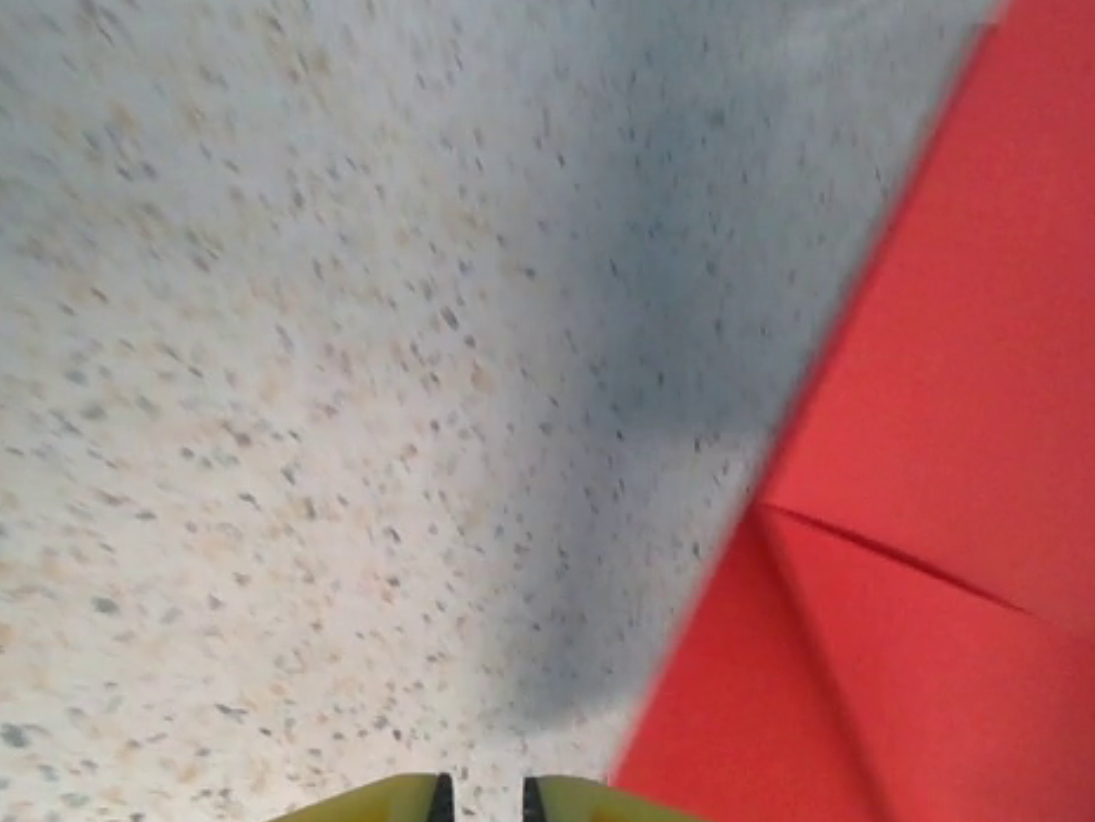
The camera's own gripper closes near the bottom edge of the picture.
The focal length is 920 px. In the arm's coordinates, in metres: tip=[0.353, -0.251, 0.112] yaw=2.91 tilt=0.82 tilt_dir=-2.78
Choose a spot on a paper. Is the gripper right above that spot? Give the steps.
Paper: at (994, 509)
Spot straight below the gripper: (126, 647)
Gap right in the image ≈ 0.104 m
Gap up in the image ≈ 0.027 m
Image right, in the arm's axes = (cos(yaw), sin(yaw)) = (cos(2.91), sin(2.91)) = (-0.973, 0.230)
Image up, in the arm's axes = (-sin(yaw), cos(yaw)) = (-0.230, -0.973)
Move = gap right * image right + gap up * image up = 0.104 * (-0.973, 0.230) + 0.027 * (-0.230, -0.973) = (-0.107, -0.002) m
Goal = tip + move = (0.353, -0.251) + (-0.107, -0.002) = (0.246, -0.253) m
Length of the move = sqrt((-0.107)^2 + (-0.002)^2) = 0.107 m
Lined up (within 0.02 m)? 0.107 >= 0.02, so no
